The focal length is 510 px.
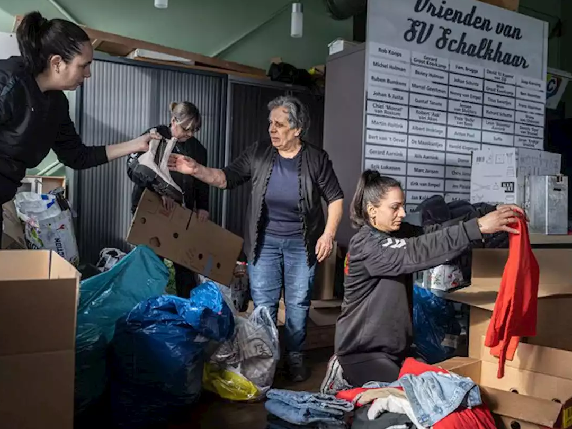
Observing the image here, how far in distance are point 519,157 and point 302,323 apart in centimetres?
161

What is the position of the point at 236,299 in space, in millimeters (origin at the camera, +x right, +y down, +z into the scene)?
(-286, 489, 2944)

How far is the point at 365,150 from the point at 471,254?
1.00 metres

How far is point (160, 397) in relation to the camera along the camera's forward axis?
178 centimetres

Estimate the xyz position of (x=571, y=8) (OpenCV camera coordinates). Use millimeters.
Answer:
(3362, -2424, 6186)

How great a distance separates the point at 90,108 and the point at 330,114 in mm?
1585

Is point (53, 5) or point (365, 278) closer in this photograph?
point (365, 278)

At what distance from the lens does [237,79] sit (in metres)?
3.83

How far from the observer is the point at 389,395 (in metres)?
1.36

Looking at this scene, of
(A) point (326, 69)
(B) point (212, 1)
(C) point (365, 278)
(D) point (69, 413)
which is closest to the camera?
(D) point (69, 413)

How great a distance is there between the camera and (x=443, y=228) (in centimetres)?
175

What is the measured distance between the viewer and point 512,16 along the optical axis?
12.1 ft

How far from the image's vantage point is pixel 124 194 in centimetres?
350

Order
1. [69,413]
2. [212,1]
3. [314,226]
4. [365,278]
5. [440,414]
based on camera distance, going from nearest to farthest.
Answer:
[69,413] < [440,414] < [365,278] < [314,226] < [212,1]

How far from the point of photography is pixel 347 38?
483 cm

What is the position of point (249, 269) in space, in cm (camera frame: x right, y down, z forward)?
(-17, 25, 235)

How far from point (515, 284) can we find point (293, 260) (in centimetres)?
97

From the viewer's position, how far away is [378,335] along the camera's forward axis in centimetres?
176

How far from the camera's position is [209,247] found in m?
2.50

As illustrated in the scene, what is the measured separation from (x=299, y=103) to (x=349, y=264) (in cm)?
83

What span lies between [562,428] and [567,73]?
13.6 feet

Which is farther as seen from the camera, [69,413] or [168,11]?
[168,11]

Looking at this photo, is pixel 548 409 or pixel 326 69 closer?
pixel 548 409
